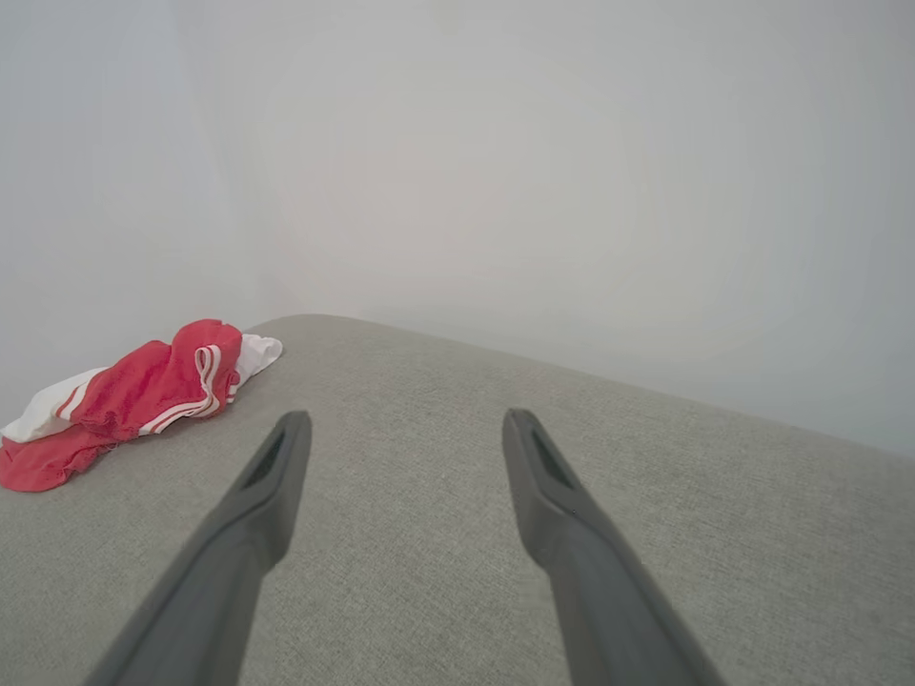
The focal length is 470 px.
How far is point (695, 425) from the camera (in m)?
0.339
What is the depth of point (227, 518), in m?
0.077
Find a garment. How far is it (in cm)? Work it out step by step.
Location: (111, 406)
Edges: (117, 362), (149, 433)
Size in the image = sqrt((149 - 117)**2 + (433 - 362)**2) = 78 px
True size ~ 7.0 cm
Depth = focal length * true size / size in the image = 470 * 7.0 / 78 = 42.2 cm
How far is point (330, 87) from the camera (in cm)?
62.1
